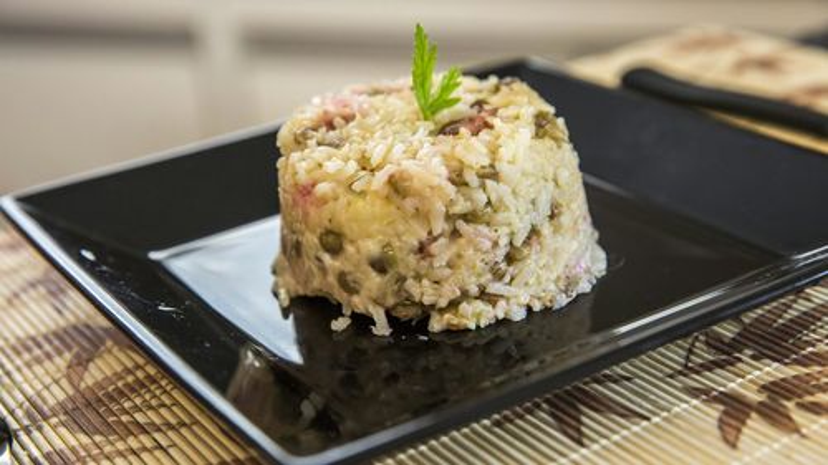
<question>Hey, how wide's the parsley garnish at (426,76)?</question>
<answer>15 mm</answer>
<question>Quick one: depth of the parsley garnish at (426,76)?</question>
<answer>516 mm</answer>
